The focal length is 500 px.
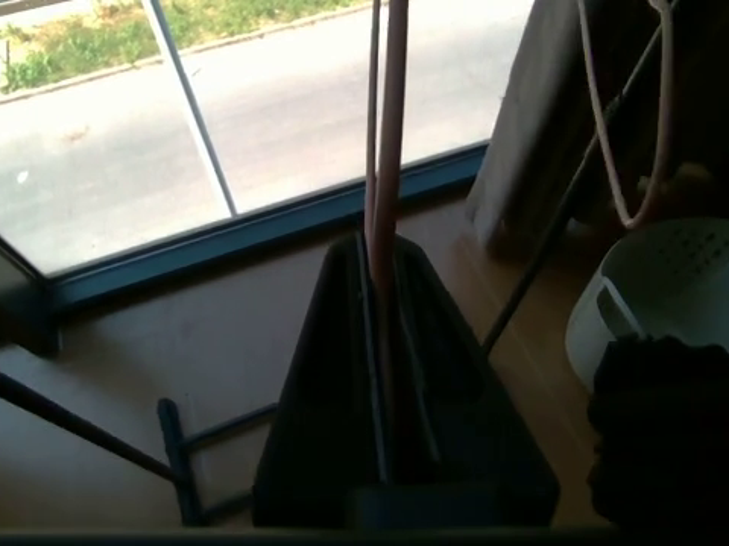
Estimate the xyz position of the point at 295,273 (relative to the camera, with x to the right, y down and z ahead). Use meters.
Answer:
(-0.191, 0.002, 1.347)

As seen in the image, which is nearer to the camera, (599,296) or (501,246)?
(599,296)

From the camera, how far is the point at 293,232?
1.364 m

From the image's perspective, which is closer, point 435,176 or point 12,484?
point 12,484

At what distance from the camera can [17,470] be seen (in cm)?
108.6

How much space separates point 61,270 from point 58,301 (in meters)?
0.082

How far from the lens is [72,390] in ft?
3.862

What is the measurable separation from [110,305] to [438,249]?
0.913 meters

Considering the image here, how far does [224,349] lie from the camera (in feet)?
4.050

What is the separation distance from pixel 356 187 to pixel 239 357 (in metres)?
0.572

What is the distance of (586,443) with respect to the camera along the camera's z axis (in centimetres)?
111.9

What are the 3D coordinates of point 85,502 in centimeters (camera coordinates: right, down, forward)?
(-62.2, 51.4, 105.8)

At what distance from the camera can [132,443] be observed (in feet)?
3.665

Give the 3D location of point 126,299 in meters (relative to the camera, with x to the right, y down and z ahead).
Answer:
(-0.647, 0.072, 1.306)

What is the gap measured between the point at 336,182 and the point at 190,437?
0.771 m

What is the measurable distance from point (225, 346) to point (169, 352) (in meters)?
0.144

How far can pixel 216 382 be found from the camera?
46.90 inches

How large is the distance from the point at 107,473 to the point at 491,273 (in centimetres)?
107.2

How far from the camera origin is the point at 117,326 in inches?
49.78

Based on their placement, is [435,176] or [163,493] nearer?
[163,493]

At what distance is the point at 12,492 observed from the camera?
106.5cm
